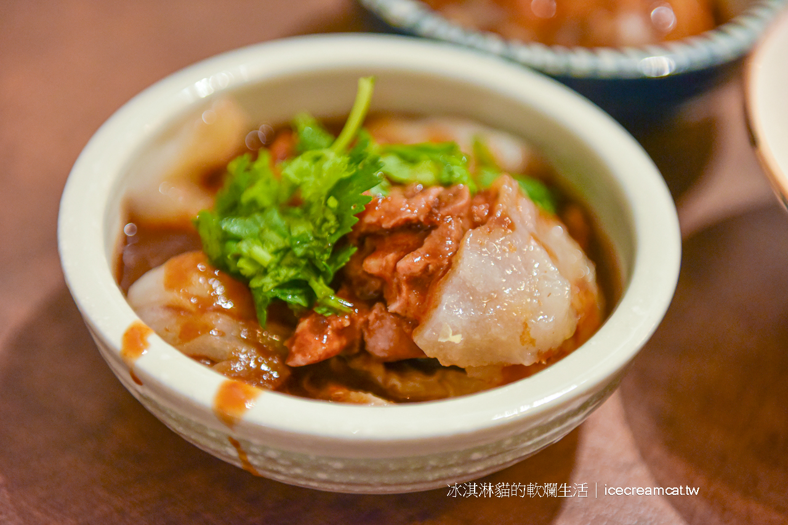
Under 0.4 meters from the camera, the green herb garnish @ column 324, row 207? Yep
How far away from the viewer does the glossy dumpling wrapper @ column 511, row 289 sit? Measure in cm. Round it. Roughly 16 centimeters from the viewpoint.
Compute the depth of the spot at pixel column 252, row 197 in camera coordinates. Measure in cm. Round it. The camera is 18 centimeters from the spot at pixel column 252, row 197.
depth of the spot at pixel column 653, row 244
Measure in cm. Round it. Maybe 17 centimeters.
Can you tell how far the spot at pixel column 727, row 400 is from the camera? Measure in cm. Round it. About 19 centimeters from the camera.
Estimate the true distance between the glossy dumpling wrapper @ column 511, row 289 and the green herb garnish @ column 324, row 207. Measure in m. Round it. Best guess: 0.04 meters.
